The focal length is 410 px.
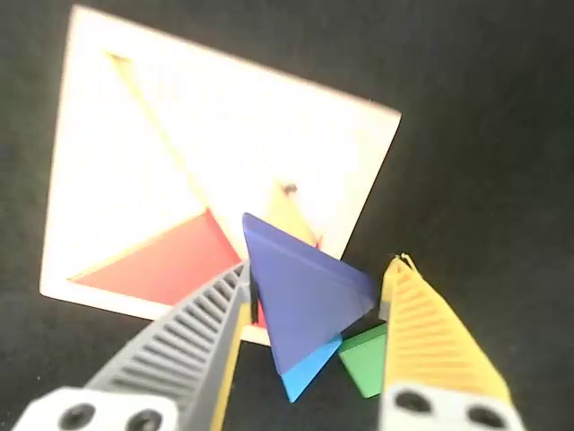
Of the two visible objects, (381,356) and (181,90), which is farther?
(381,356)

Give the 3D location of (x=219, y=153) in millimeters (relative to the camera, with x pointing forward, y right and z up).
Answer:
(163, -23, 22)

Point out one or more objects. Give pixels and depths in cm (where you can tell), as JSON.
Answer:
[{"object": "red triangle", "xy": [152, 266], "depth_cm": 17.8}, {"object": "square wooden tray", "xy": [381, 157], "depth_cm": 16.2}, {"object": "dark blue triangle", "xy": [300, 292]}]

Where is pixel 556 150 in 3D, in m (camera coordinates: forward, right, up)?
(0.170, 0.116, 0.025)

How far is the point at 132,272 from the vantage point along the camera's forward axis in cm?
17.9

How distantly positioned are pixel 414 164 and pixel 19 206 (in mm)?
164

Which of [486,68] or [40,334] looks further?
[40,334]

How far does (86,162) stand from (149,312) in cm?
7.3

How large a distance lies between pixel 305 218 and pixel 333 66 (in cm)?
6.1

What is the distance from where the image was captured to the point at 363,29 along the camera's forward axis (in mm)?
149

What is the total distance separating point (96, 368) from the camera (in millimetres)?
204

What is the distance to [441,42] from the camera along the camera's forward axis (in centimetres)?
15.2

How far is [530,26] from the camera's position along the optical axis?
5.96 inches

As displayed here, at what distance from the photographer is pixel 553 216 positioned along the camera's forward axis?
7.18 inches

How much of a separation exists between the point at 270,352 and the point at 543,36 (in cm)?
17.9

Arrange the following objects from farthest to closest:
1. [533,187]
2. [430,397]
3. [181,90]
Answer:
[533,187] > [181,90] > [430,397]

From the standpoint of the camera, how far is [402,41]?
0.151 m

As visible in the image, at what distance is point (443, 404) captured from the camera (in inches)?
2.84
